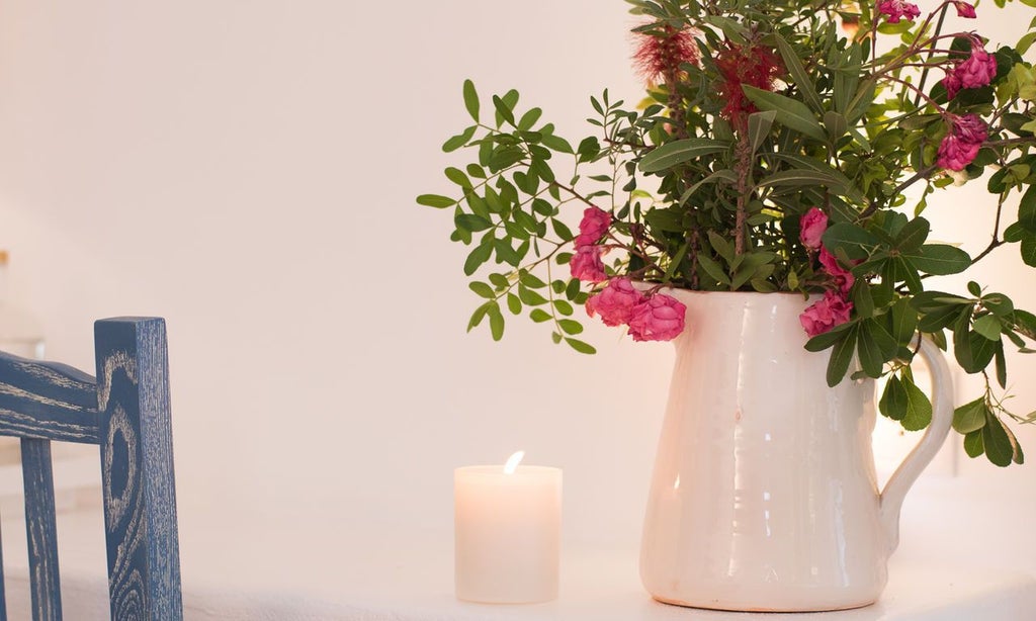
Question: Does the red bottlebrush flower at (744, 74) measure less than 3 cm from side to side?
Answer: No

Question: Would you mind estimating how wide the green leaf at (679, 153) is?
Answer: Approximately 1.5 cm

Question: check: width of the glazed white jug at (771, 467) < 9 cm?
Answer: No

Question: the white pillar candle at (507, 532) how wide
Answer: Approximately 7.7 cm

